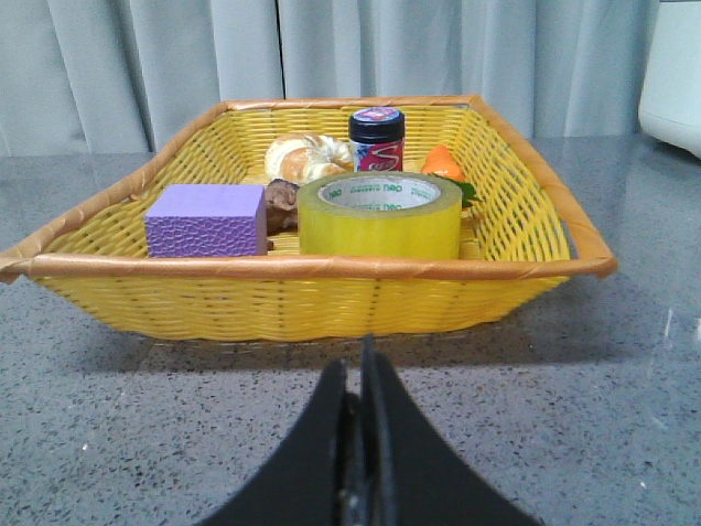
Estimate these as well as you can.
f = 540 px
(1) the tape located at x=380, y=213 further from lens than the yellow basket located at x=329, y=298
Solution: yes
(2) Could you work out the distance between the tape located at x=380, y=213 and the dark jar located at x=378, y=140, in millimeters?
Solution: My estimate is 146 millimeters.
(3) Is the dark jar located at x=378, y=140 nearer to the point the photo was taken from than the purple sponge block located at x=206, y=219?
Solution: no
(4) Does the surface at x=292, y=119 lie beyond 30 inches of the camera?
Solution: no
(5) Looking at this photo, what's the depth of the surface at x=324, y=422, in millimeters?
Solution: 86 millimeters or so.
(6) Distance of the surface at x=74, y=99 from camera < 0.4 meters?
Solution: no
